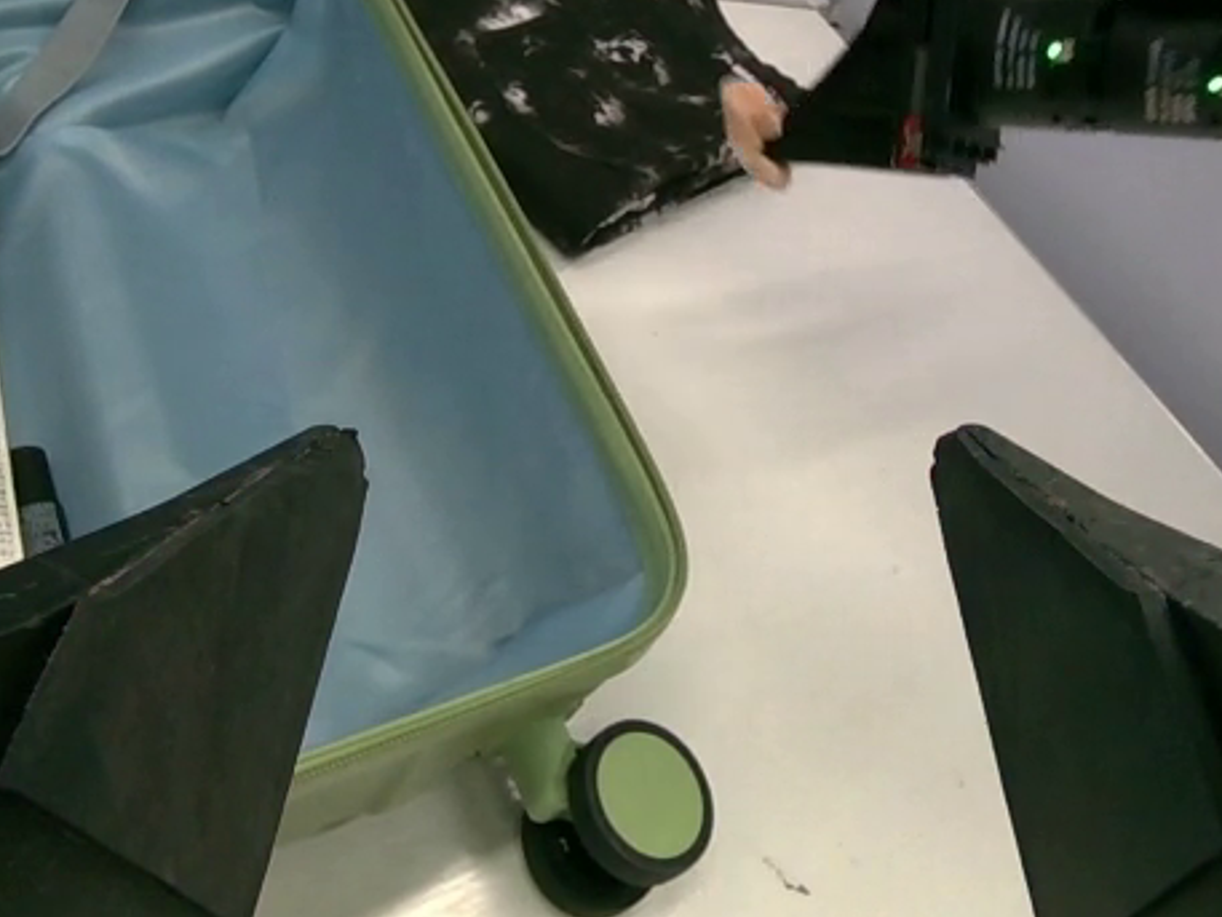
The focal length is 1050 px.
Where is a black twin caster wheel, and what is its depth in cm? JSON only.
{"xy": [635, 830], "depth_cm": 36.1}
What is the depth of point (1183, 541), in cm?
9.6
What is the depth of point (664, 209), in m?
0.69
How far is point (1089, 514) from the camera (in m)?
0.10
